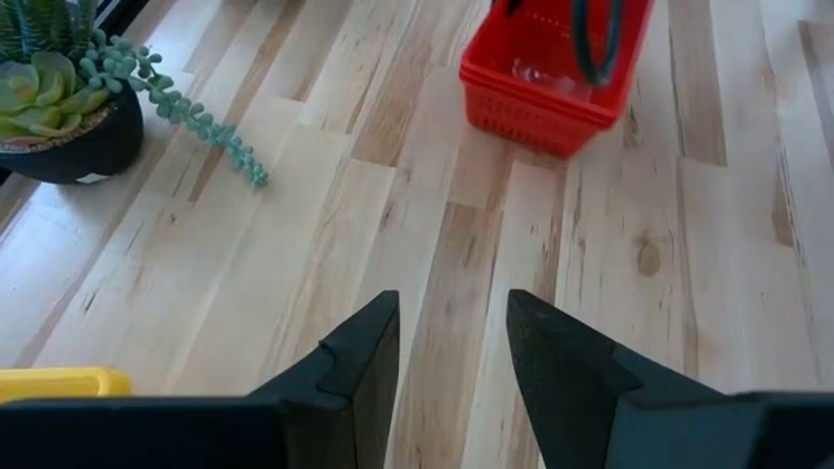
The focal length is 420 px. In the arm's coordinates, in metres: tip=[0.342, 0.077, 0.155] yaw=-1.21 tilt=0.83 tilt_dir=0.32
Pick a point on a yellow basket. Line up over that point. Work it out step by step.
Yellow basket: pixel (50, 382)
Going straight down, the gripper lands at: (426, 396)
Offset right in the image ≈ -0.172 m
Offset up in the image ≈ -0.005 m (measured in the arm's xy plane; from this camera angle, the point appears above the landing spot)
Image right, in the arm's axes = (cos(yaw), sin(yaw)) = (cos(-1.21), sin(-1.21)) = (0.353, -0.936)
Image up, in the arm's axes = (-sin(yaw), cos(yaw)) = (0.936, 0.353)
Move = offset right * image right + offset up * image up = -0.172 * (0.353, -0.936) + (-0.005) * (0.936, 0.353) = (-0.065, 0.159) m
New position = tip + move = (0.342, 0.077) + (-0.065, 0.159) = (0.277, 0.236) m
Length of the move = sqrt((-0.065)^2 + 0.159^2) = 0.172 m
Lined up before moving (within 0.02 m)? 0.172 >= 0.02, so no
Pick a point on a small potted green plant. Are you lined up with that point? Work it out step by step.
Small potted green plant: pixel (76, 72)
Going straight down, the gripper lands at: (426, 396)
Offset right in the image ≈ -0.226 m
Offset up in the image ≈ 0.182 m
Image right, in the arm's axes = (cos(yaw), sin(yaw)) = (cos(-1.21), sin(-1.21)) = (0.353, -0.936)
Image up, in the arm's axes = (-sin(yaw), cos(yaw)) = (0.936, 0.353)
Move = offset right * image right + offset up * image up = -0.226 * (0.353, -0.936) + 0.182 * (0.936, 0.353) = (0.091, 0.276) m
New position = tip + move = (0.342, 0.077) + (0.091, 0.276) = (0.433, 0.353) m
Length of the move = sqrt(0.091^2 + 0.276^2) = 0.291 m
Lined up (within 0.02 m)? 0.291 >= 0.02, so no
